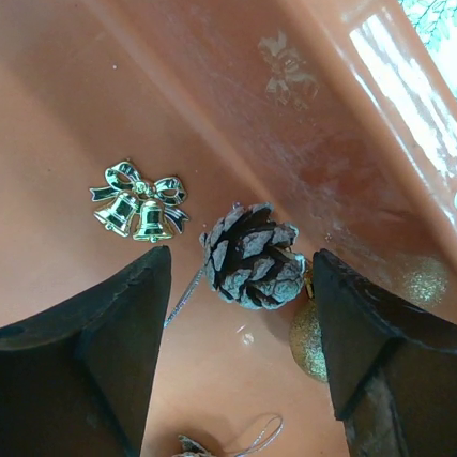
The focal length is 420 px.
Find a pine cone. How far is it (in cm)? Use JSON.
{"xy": [252, 269], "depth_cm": 14.4}
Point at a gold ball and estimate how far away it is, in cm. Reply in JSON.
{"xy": [304, 333], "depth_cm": 17.4}
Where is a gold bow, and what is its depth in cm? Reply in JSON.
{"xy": [166, 189], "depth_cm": 16.8}
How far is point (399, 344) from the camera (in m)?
0.070
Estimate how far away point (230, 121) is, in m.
0.144
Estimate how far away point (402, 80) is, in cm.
6.6
